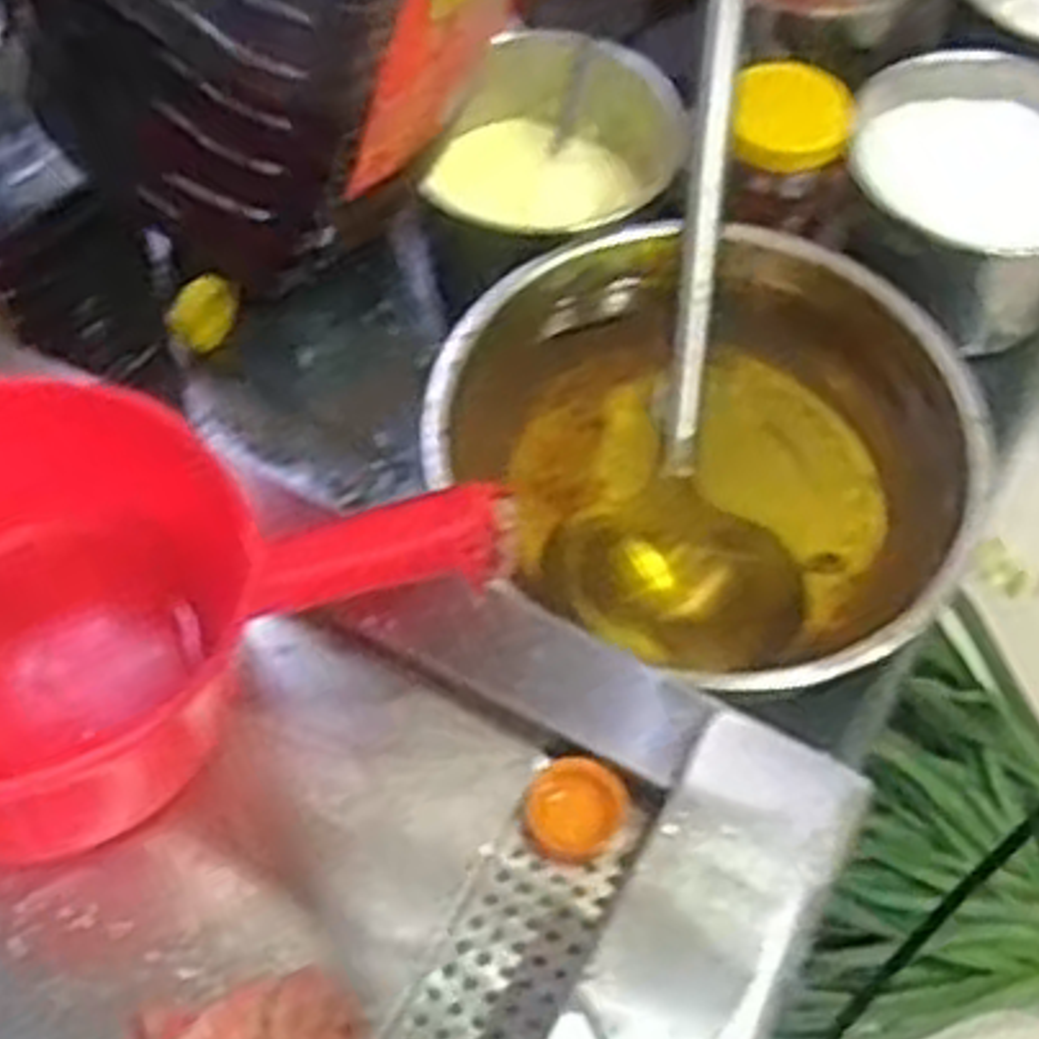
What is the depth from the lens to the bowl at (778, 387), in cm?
79.6
